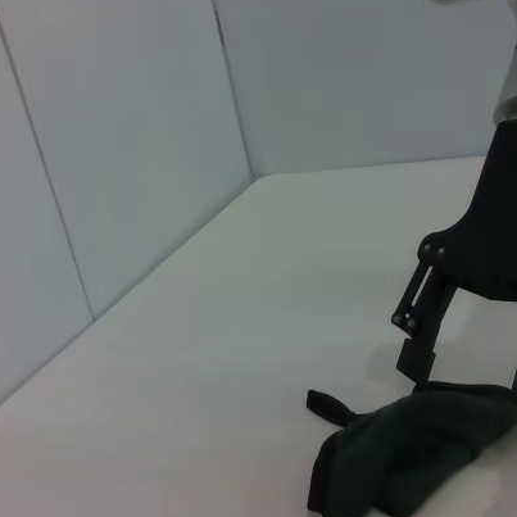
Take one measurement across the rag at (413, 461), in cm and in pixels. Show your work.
True size ≈ 6.0 cm
Edge pixels: (411, 393), (416, 510)
Size in the image = sqrt((416 - 411)^2 + (510 - 393)^2) = 117 px
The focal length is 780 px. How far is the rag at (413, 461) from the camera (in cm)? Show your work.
Depth = focal length * true size / size in the image = 780 * 6.0 / 117 = 40.0 cm
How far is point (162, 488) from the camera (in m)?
0.480
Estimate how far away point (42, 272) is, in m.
0.671
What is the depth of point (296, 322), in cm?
64.6
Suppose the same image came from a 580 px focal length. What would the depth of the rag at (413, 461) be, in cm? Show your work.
Depth = focal length * true size / size in the image = 580 * 6.0 / 117 = 29.7 cm
